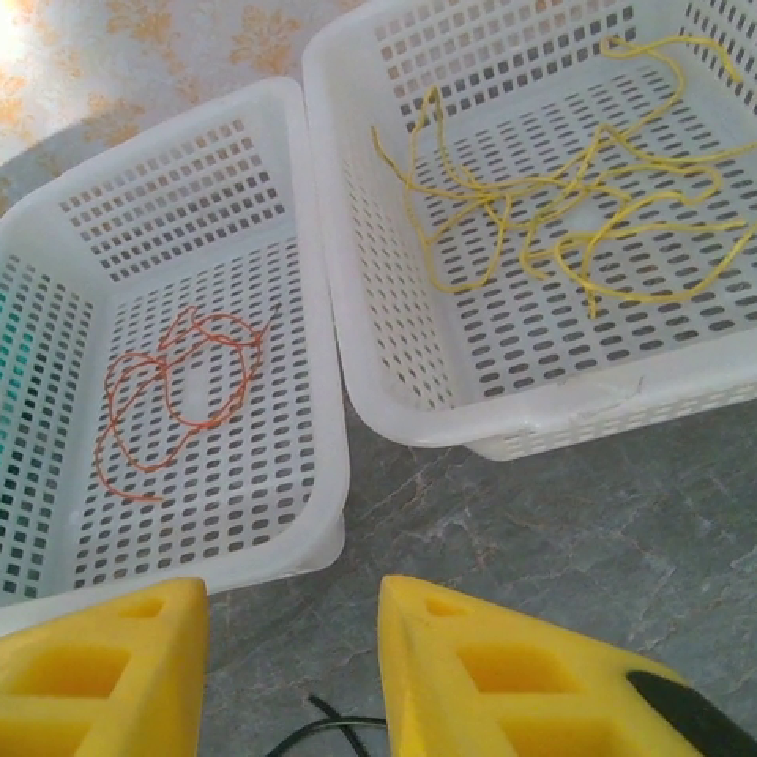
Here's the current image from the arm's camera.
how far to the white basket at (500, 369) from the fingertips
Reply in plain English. Straight-line range from the fingertips to the white basket at (500, 369): 269 millimeters.
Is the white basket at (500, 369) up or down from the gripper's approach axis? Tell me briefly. Move the gripper down.
